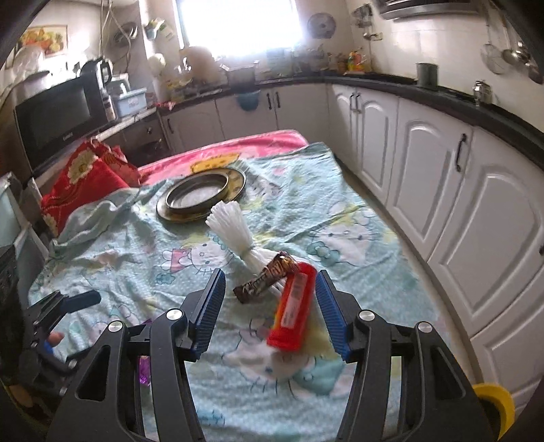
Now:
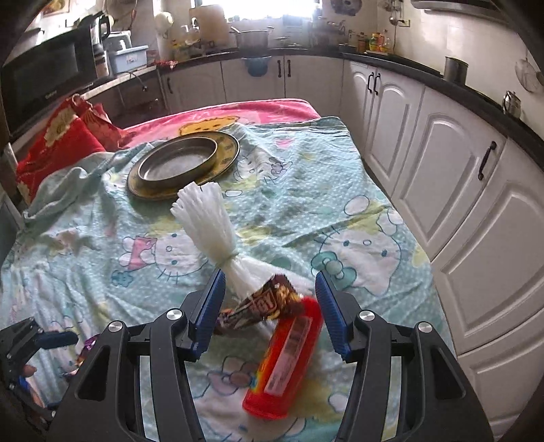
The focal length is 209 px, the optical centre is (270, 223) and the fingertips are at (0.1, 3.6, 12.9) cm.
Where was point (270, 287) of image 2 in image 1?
[278, 259]
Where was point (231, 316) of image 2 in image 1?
[254, 282]
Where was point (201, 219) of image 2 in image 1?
[229, 224]
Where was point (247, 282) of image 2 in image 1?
[262, 261]
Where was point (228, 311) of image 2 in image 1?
[251, 280]
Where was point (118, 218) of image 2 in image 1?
[155, 237]
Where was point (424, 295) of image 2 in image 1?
[395, 261]
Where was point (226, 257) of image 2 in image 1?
[247, 249]
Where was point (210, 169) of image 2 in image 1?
[225, 197]
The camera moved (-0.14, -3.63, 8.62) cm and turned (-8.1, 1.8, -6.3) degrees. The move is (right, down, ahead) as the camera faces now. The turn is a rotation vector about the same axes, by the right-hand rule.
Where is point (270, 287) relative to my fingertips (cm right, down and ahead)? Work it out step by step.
Same point in image 1: (278, 259)
Lens distortion: small
Without the rotation = (278, 259) rotated by (8.1, -1.8, 6.3) degrees = (269, 229)
Disparity in y = 229 − 287 = -58 px
Pixels from centre = 229 − 223 = 6 px
Depth = (focal length × move down − pixels from centre × move ahead) ÷ disparity = (209 × (-3.63) − 6 × 8.62) ÷ (-58) = (-758.67 − 51.72) ÷ (-58) = -810.39 ÷ (-58) = 14.0 cm
Right of the camera ≈ 0.0 cm
Down from the camera ≈ 4.5 cm
From the fingertips = (right, down, depth) − fingertips = (0.0, 4.5, 14.0) − (0.1, 3.6, 12.9) = (-0.1, 0.9, 1.1) cm
Is that point where the fingertips would close? maybe
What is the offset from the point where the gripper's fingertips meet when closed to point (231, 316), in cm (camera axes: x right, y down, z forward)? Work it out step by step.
Same point in image 1: (254, 282)
Lens distortion: small
Without the rotation = (254, 282) rotated by (8.1, -1.8, 6.3) degrees = (243, 249)
Disparity in y = 249 − 316 = -67 px
Pixels from centre = 249 − 223 = 26 px
Depth = (focal length × move down − pixels from centre × move ahead) ÷ disparity = (209 × (-3.63) − 26 × 8.62) ÷ (-67) = (-758.67 − 224.12) ÷ (-67) = -982.79 ÷ (-67) = 14.7 cm
Right of the camera ≈ -3.0 cm
Down from the camera ≈ 7.1 cm
From the fingertips = (right, down, depth) − fingertips = (-3.0, 7.1, 14.7) − (0.1, 3.6, 12.9) = (-3.1, 3.5, 1.8) cm
Is that point where the fingertips would close? no
